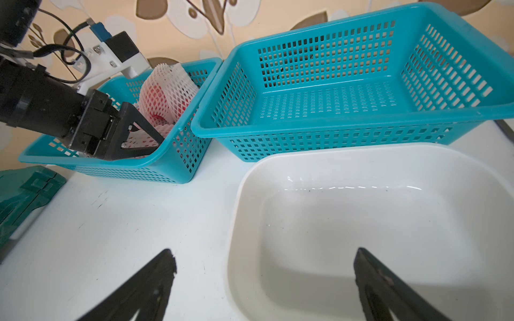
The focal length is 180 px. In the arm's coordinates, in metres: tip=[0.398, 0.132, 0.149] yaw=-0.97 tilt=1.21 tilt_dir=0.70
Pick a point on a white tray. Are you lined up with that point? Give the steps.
White tray: pixel (415, 202)
Going straight down, the gripper lands at: (294, 296)
Offset right in the image ~ 0.154 m
Offset up in the image ~ 0.081 m
Image right, in the arm's axes = (cos(yaw), sin(yaw)) = (cos(-0.97), sin(-0.97)) = (0.565, -0.825)
Image up, in the arm's axes = (-sin(yaw), cos(yaw)) = (0.825, 0.565)
Move = offset right * image right + offset up * image up = 0.154 * (0.565, -0.825) + 0.081 * (0.825, 0.565) = (0.154, -0.081) m
Target = tip + move = (0.398, 0.132) + (0.154, -0.081) = (0.552, 0.051) m
Length of the move = sqrt(0.154**2 + (-0.081)**2) = 0.174 m
Lined up (within 0.02 m)? 0.174 >= 0.02, so no
